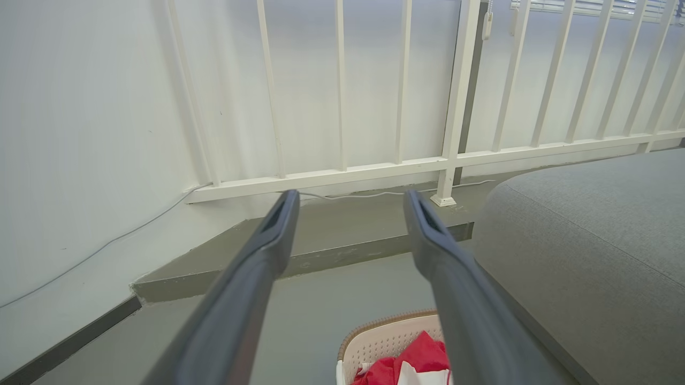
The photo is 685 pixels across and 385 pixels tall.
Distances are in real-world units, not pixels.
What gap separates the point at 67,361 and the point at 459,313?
91.0 centimetres

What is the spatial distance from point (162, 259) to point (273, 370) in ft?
1.464

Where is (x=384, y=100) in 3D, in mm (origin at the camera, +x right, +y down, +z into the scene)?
(171, -336, 1055)

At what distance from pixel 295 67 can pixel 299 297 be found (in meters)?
0.751

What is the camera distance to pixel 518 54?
33.68 inches

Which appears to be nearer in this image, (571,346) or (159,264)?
(571,346)

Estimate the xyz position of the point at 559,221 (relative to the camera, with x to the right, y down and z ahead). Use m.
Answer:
(0.405, 0.069, 0.476)

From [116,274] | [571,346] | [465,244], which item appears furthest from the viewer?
[465,244]

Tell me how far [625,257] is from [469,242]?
1.750 feet

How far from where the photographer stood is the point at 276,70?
89.9 centimetres

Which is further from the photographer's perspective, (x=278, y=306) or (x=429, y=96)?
(x=429, y=96)

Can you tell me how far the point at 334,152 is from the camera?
1087 millimetres

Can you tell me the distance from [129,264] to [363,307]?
2.016ft

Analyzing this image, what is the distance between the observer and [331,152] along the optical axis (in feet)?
3.556

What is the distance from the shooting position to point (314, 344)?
59.7 cm

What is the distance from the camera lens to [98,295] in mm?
608

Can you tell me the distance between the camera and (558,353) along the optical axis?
48.2 cm

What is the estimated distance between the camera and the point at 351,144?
3.573 feet

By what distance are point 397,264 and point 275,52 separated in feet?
2.627

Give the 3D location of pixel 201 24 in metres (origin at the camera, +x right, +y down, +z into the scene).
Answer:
(-0.371, -0.425, 0.680)

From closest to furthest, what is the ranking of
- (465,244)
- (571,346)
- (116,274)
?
(571,346), (116,274), (465,244)

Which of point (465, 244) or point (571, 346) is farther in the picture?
point (465, 244)

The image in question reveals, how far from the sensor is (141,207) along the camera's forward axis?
65.2cm
